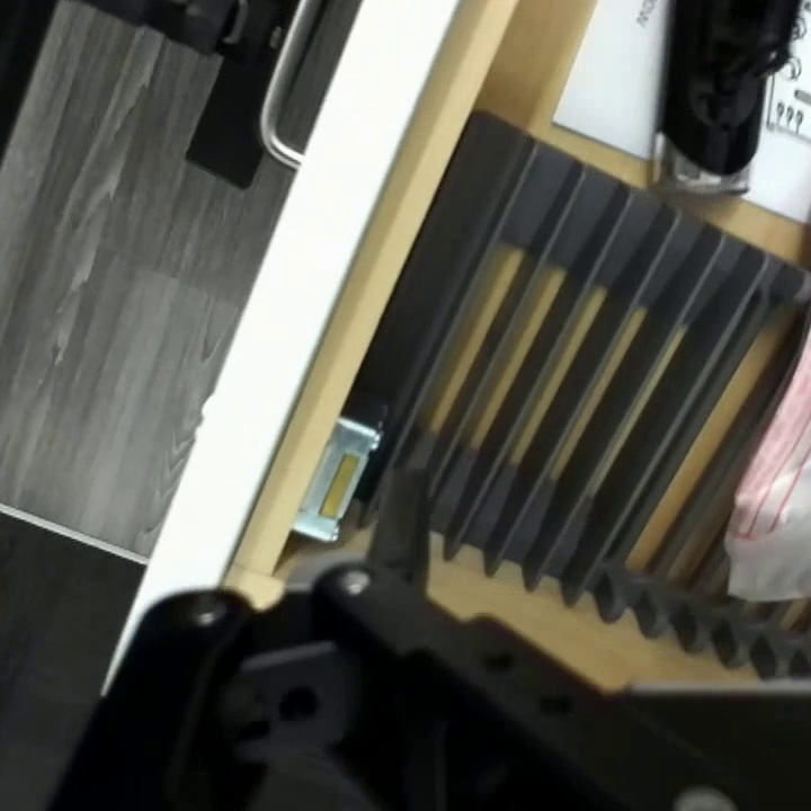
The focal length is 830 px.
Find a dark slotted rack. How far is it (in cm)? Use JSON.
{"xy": [584, 308], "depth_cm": 29.7}
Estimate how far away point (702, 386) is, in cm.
30.7
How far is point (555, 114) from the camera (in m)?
0.29
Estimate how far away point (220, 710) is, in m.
0.09
